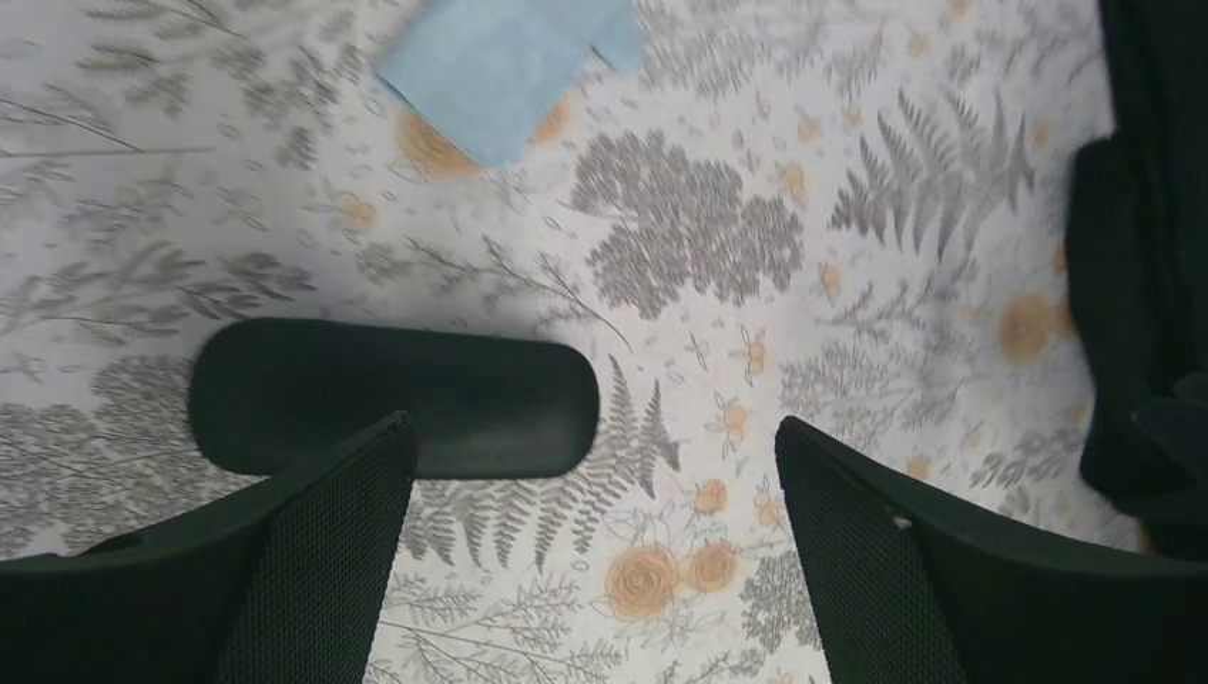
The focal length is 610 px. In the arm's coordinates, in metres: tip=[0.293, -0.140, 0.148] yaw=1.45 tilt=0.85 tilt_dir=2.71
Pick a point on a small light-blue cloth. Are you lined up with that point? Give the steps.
Small light-blue cloth: at (485, 64)
Where the gripper would land, going straight down: (511, 373)
Error right in the image ≈ -0.006 m
Error up in the image ≈ 0.134 m
Image right, in the arm's axes = (cos(yaw), sin(yaw)) = (cos(1.45), sin(1.45)) = (0.121, 0.993)
Image up, in the arm's axes = (-sin(yaw), cos(yaw)) = (-0.993, 0.121)
Move = error right * image right + error up * image up = -0.006 * (0.121, 0.993) + 0.134 * (-0.993, 0.121) = (-0.134, 0.010) m
Target = tip + move = (0.293, -0.140) + (-0.134, 0.010) = (0.159, -0.130) m
Length of the move = sqrt((-0.134)^2 + 0.010^2) = 0.134 m
Lined up (within 0.02 m)? 0.134 >= 0.02, so no
